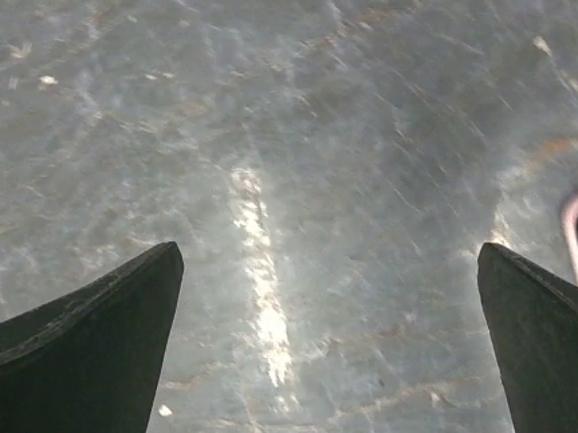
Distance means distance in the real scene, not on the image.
spatial distance point (38, 34) to point (436, 177): 0.236 metres
Euclidean point (381, 172)–point (388, 124): 0.025 metres
point (428, 310) camera range: 0.270 metres
shallower of point (436, 177) and point (38, 34): point (436, 177)
camera range to point (511, 121): 0.243 metres
point (89, 46) camera distance: 0.296 metres
point (388, 124) camera range: 0.259 metres
